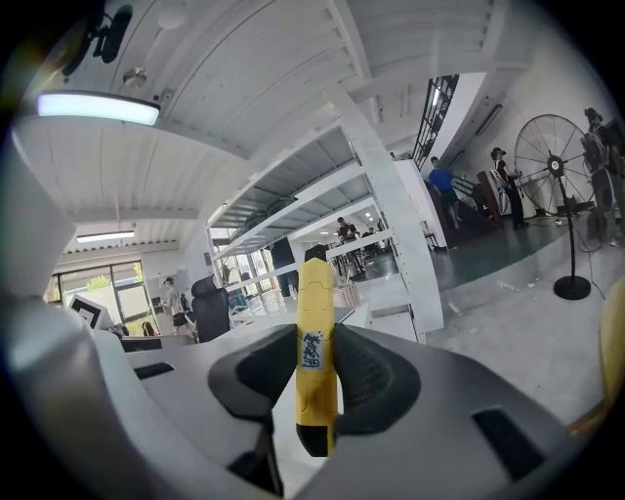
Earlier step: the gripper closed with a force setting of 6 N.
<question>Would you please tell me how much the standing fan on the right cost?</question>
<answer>I'm sorry, but the fan's price can't be told from this photo.</answer>
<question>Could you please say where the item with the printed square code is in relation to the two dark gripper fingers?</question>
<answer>Between the two fingers</answer>
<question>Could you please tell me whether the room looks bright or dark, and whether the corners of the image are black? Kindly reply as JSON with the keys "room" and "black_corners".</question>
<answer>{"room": "bright", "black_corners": true}</answer>
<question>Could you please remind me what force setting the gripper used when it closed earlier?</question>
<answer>The gripper closed with a force setting of 6 N.</answer>
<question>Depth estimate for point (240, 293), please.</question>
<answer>4.61m</answer>
